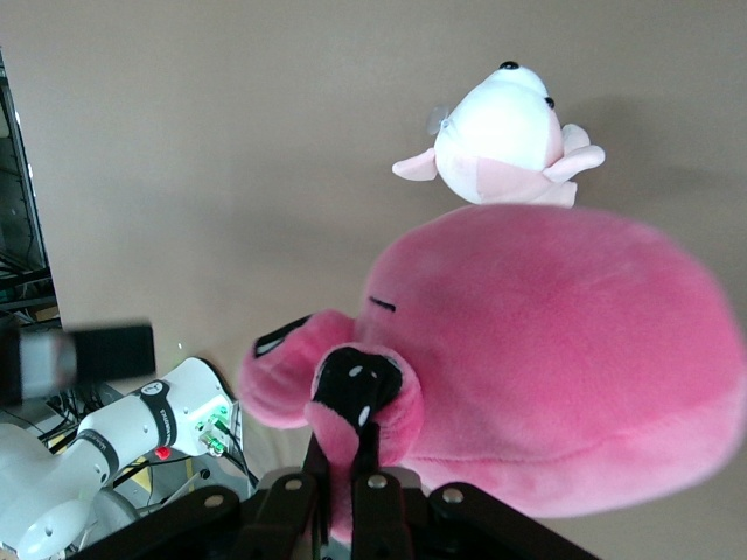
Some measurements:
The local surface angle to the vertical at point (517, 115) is 49°.
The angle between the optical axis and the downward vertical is 37°.
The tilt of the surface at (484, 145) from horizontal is 18°.
